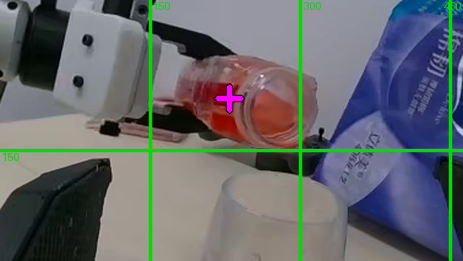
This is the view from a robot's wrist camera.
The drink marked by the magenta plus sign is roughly 4.8 centimeters across.
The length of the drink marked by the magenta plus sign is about 8.5 centimeters.
